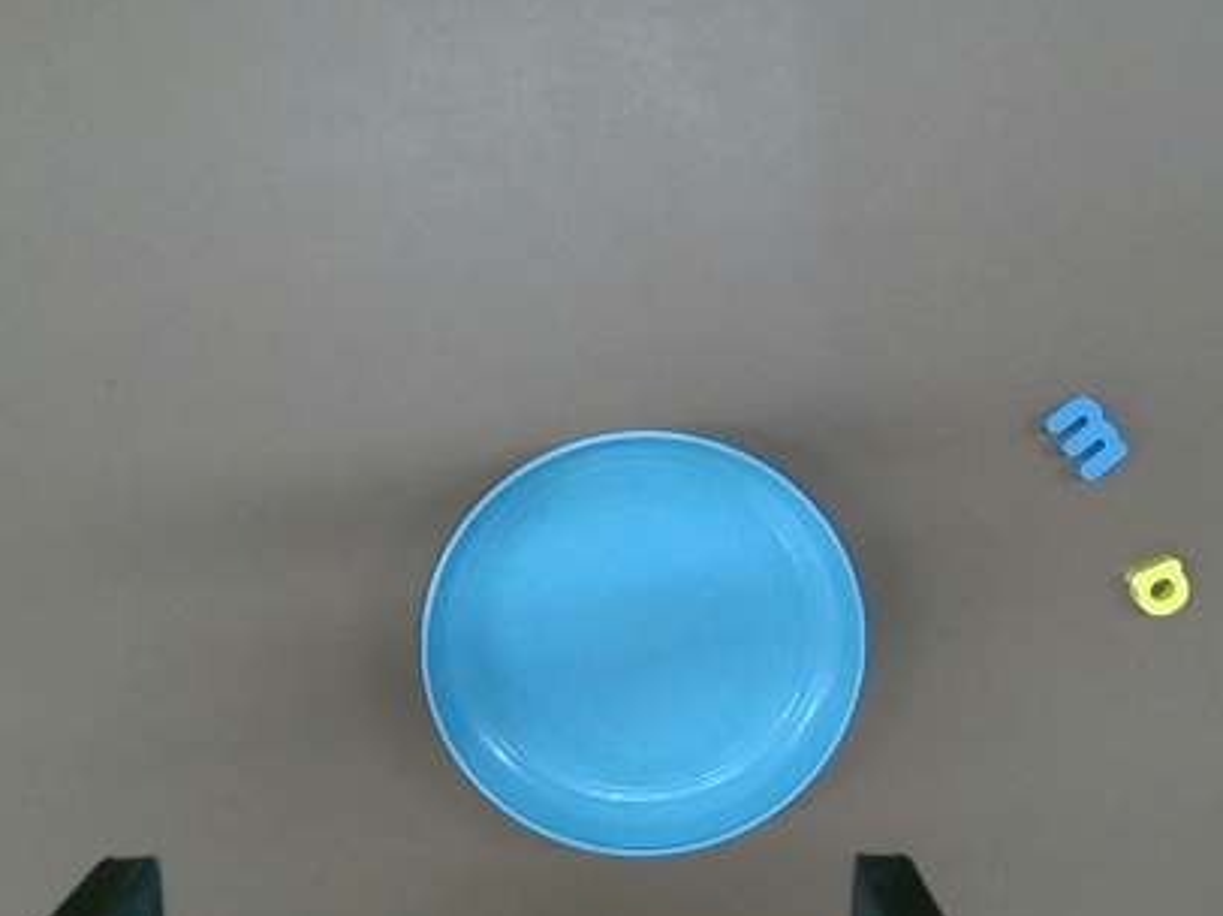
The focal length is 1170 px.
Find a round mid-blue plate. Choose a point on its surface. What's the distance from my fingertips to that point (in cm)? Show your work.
Where the fingertips would meet: at (511, 882), depth ≈ 16.4 cm
Round mid-blue plate: at (646, 607), depth ≈ 53.4 cm
Ahead = object depth - fingertip depth = 53.4 - 16.4 = 37.0 cm
Right of the fingertips ≈ 3.8 cm
Down from the fingertips ≈ 1.4 cm
Distance = sqrt(ahead^2 + right^2 + down^2) = sqrt(37.0^2 + 3.8^2 + 1.4^2) = 37.2 cm
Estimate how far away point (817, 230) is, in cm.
51.2
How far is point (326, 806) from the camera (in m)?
0.55
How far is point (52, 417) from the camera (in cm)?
51.9
